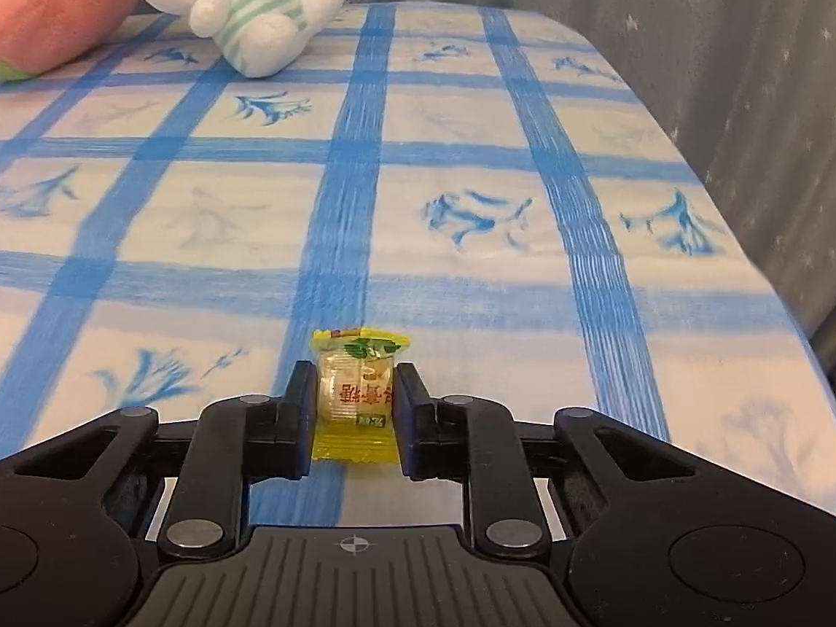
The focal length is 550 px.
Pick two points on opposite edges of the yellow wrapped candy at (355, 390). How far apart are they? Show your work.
Real size ≈ 3.9 cm
Edges: (350, 463), (361, 328)
Size in pixels = √((361 - 350)² + (463 - 328)²) = 135 px
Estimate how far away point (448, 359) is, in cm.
19.7
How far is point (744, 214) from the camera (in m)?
0.79
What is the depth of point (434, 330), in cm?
20.9
